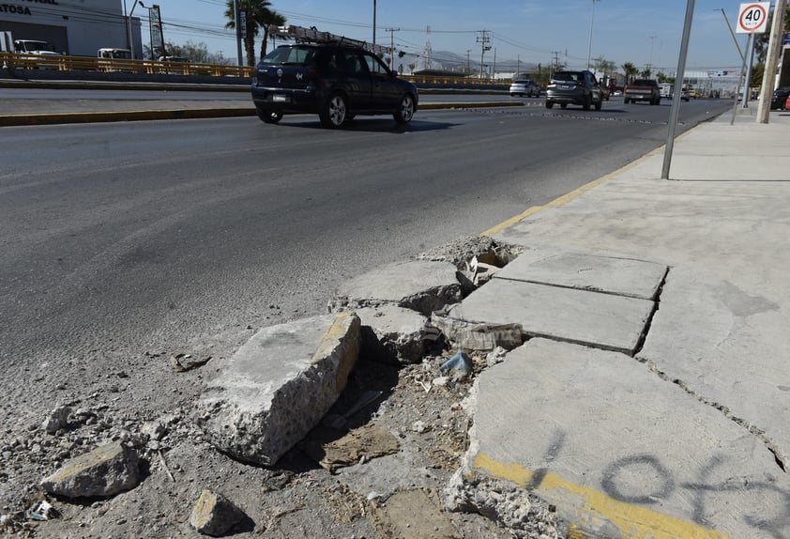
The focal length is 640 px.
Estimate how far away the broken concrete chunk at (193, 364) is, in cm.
290.1
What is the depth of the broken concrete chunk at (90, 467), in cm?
209.0
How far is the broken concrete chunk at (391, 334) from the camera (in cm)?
295.9
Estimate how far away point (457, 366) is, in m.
2.851
